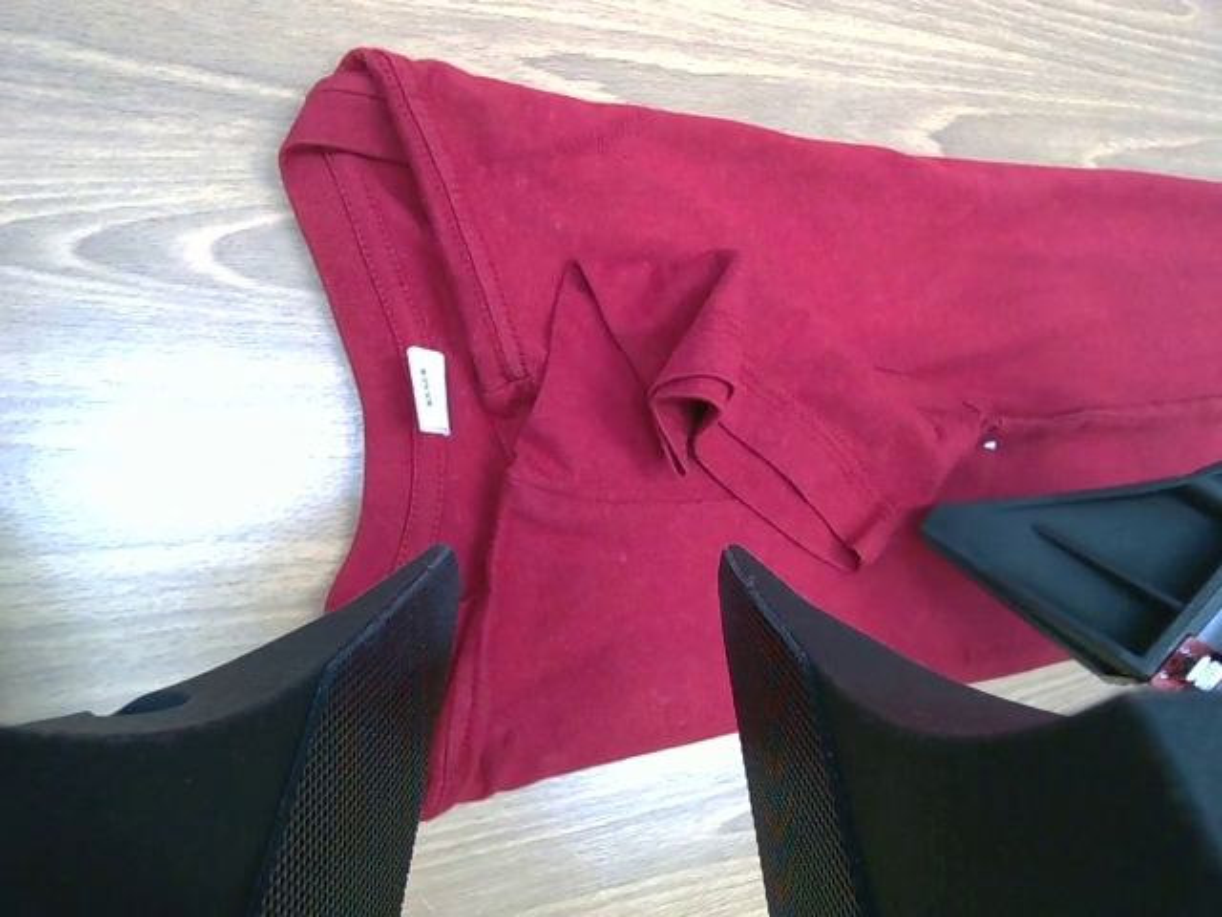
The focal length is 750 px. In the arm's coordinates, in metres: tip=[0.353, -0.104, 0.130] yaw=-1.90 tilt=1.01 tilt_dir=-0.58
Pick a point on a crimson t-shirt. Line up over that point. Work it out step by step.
Crimson t-shirt: at (715, 333)
Going straight down, the gripper lands at: (483, 551)
Error right in the picture ≈ 0.071 m
Error up in the picture ≈ 0.071 m
Picture right, in the arm's axes = (cos(yaw), sin(yaw)) = (cos(-1.90), sin(-1.90)) = (-0.323, -0.946)
Picture up, in the arm's axes = (-sin(yaw), cos(yaw)) = (0.946, -0.323)
Move = error right × picture right + error up × picture up = 0.071 × (-0.323, -0.946) + 0.071 × (0.946, -0.323) = (0.044, -0.090) m
Target = tip + move = (0.353, -0.104) + (0.044, -0.090) = (0.397, -0.194) m
Distance to move = √(0.044² + (-0.090)²) = 0.100 m
Lined up before moving (within 0.02 m)? 0.100 ≥ 0.02, so no
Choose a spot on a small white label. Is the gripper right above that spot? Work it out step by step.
Small white label: at (426, 363)
Going straight down, the gripper lands at: (483, 551)
Error right in the picture ≈ -0.019 m
Error up in the picture ≈ 0.059 m
Picture right, in the arm's axes = (cos(yaw), sin(yaw)) = (cos(-1.90), sin(-1.90)) = (-0.323, -0.946)
Picture up, in the arm's axes = (-sin(yaw), cos(yaw)) = (0.946, -0.323)
Move = error right × picture right + error up × picture up = -0.019 × (-0.323, -0.946) + 0.059 × (0.946, -0.323) = (0.062, -0.001) m
Target = tip + move = (0.353, -0.104) + (0.062, -0.001) = (0.415, -0.105) m
Distance to move = √(0.062² + (-0.001)²) = 0.062 m
Lined up (within 0.02 m)? 0.062 ≥ 0.02, so no
